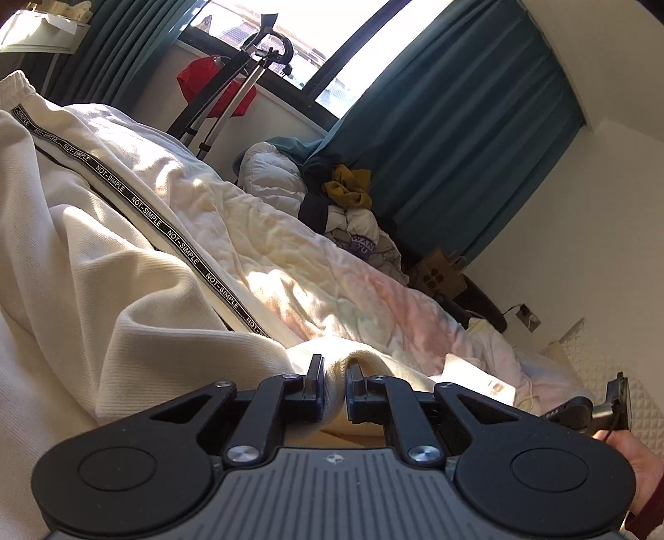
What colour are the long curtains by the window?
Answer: Dark teal blue
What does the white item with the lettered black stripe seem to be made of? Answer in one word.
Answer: Fabric
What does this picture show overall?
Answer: A black gripper is over a bed with a white garment and a rumpled pastel duvet, in a bedroom with a window, long curtains and a pile of clothes, while a hand holds another device at the right.
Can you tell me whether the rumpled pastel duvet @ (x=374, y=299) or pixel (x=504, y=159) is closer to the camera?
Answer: the rumpled pastel duvet @ (x=374, y=299)
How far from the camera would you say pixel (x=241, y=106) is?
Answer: approx. 48.1 inches
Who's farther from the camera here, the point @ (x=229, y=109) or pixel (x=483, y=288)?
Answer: pixel (x=483, y=288)
